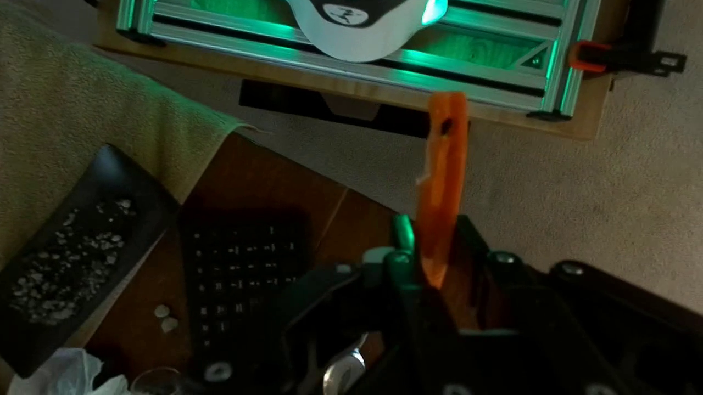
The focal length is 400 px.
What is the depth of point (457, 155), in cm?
14.9
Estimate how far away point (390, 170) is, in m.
1.22
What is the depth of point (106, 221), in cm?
42.9
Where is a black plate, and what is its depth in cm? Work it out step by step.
Location: (126, 174)
Opposite edges: (35, 233), (115, 298)
Apparent size = sqrt((115 - 35)**2 + (298 - 233)**2) = 103 px
Physical size ~ 10.7 cm
Depth = focal length * physical size / apparent size = 400 * 10.7 / 103 = 41.6 cm
